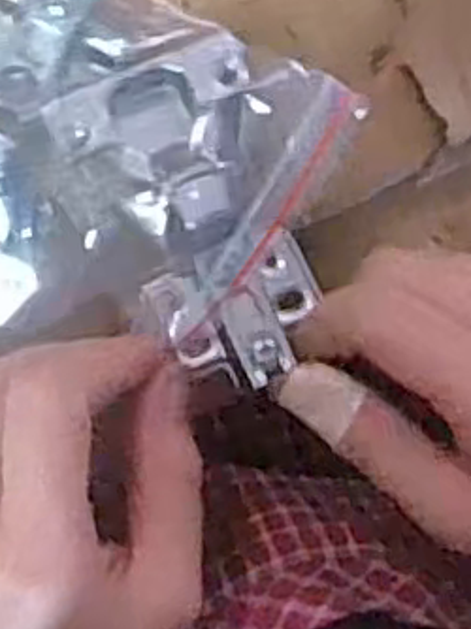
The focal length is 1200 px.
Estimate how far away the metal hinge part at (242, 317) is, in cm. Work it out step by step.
Edges: (141, 323), (308, 262)
Actual span ≈ 5.2 cm
Span in the image = √((308 − 141)² + (323 − 262)²) = 178 px
Depth = focal length × actual span / span in the image = 1200 × 5.2 / 178 = 35.1 cm
